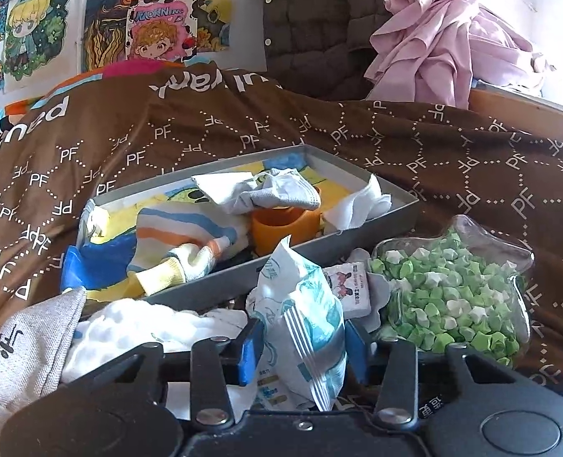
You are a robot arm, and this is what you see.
| proximity winner the point at (203, 127) vs the point at (560, 332) | the point at (560, 332) |
| proximity winner the point at (535, 122) vs the point at (425, 331) | the point at (425, 331) |
| proximity winner the point at (287, 125) vs the point at (242, 322) | the point at (242, 322) |
| sensor-to-point at (414, 159) distance | 17.2 in |
| the point at (414, 159) distance from the point at (242, 322) | 14.8 in |
| range the point at (287, 125) to the point at (425, 331) | 18.4 in |
| straight-line distance the point at (535, 122) to the point at (203, 127) | 22.3 in |
